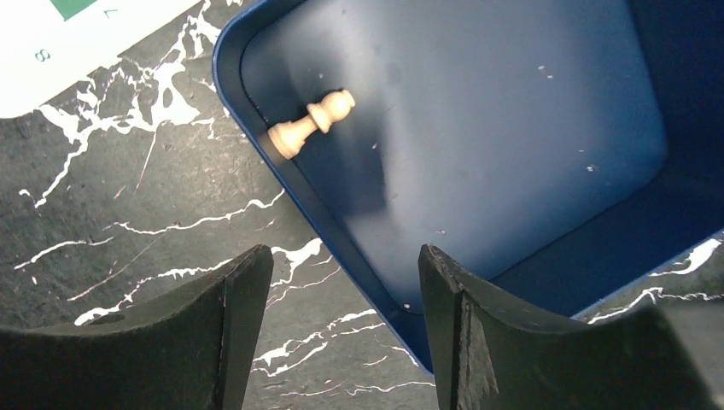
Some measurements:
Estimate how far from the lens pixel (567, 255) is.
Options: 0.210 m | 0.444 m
0.210 m
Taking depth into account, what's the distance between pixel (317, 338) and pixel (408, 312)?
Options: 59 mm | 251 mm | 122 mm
59 mm
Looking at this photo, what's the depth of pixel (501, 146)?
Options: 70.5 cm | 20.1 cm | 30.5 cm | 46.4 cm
20.1 cm
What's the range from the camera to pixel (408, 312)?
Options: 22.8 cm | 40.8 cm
22.8 cm
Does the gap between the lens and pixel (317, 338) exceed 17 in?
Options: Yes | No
No
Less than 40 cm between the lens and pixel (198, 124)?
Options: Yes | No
Yes
